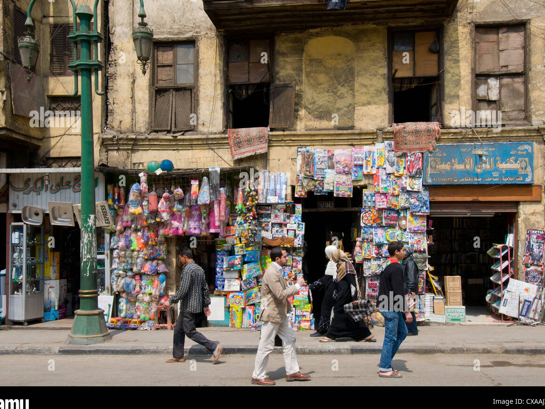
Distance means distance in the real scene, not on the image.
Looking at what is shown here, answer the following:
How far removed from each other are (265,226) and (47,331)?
571 cm

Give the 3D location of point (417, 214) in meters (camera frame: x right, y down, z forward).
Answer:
(3.38, 0.23, 12.29)

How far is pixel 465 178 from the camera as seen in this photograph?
40.1 feet

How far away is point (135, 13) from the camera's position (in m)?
13.4

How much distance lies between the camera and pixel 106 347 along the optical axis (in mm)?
9958

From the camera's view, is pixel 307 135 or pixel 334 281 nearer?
pixel 334 281

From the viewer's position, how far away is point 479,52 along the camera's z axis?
12711mm

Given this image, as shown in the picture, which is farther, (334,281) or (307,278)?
(307,278)

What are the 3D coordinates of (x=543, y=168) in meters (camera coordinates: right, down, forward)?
(6.31, -0.85, 12.28)

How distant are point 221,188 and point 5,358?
5.57 meters

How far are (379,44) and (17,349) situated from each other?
1050 cm

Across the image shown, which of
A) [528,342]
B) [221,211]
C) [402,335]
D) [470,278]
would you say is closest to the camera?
[402,335]

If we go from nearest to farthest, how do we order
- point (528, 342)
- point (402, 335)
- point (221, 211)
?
point (402, 335) < point (528, 342) < point (221, 211)

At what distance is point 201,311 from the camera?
9.00 m

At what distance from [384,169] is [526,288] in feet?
13.6

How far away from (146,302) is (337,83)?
7049 mm

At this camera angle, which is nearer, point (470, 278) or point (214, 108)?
point (214, 108)

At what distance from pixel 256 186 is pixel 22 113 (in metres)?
5.94

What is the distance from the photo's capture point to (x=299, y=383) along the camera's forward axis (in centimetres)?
740

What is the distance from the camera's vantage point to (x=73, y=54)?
13.6 meters

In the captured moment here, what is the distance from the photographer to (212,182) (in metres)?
12.1

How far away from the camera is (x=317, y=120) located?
13.0m

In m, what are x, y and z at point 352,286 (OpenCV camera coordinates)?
(1.58, 1.62, 10.37)
